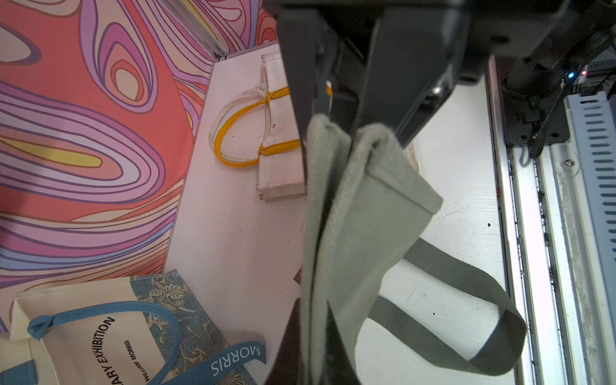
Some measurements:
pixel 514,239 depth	12.2 in
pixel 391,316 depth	13.4 in
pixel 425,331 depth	12.6 in
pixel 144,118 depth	22.0 in
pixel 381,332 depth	13.4 in
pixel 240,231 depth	19.7 in
